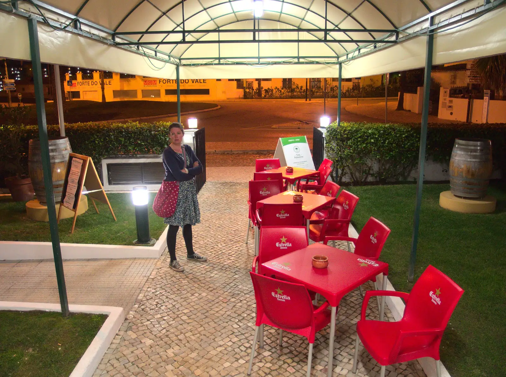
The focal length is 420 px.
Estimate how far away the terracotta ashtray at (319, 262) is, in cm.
351.0
